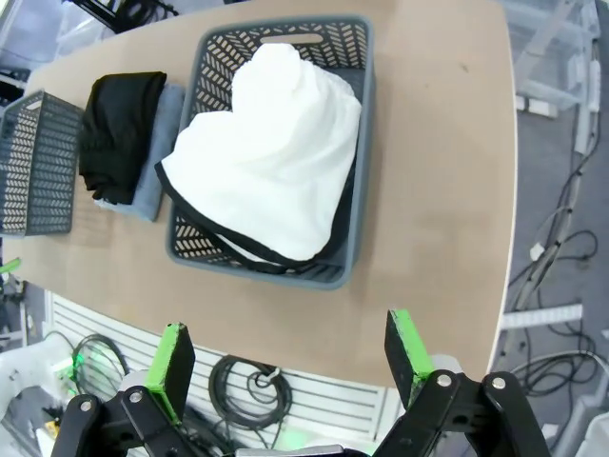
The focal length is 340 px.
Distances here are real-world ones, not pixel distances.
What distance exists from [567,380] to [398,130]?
1.41 metres

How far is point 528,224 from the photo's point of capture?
3.781 feet

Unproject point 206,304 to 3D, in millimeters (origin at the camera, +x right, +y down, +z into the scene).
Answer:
(-152, 106, 521)

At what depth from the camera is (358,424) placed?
1.949 ft

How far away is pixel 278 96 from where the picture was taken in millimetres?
329

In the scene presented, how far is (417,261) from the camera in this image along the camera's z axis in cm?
43.3

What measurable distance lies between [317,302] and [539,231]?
1.13 metres

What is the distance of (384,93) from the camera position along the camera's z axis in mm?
445

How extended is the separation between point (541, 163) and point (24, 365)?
186.9 centimetres

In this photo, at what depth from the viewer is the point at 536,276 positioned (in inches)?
44.86

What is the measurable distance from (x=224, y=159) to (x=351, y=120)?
16.1 centimetres

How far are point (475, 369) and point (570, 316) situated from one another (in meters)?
1.10

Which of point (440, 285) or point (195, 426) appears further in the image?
point (195, 426)

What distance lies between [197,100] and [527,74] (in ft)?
3.48

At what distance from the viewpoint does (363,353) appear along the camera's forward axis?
452mm

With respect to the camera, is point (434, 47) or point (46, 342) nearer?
point (434, 47)

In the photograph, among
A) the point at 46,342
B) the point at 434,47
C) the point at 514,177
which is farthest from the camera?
the point at 46,342

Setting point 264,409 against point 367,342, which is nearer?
point 367,342

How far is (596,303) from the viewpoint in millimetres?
1050

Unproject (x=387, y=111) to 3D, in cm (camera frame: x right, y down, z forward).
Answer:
(11.5, -17.1, 44.4)

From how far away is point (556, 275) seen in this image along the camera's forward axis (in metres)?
1.11

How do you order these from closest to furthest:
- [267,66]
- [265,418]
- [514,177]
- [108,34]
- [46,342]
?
1. [267,66]
2. [514,177]
3. [265,418]
4. [46,342]
5. [108,34]

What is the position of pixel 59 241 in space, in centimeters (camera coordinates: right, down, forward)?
(-54.3, 1.0, 63.6)
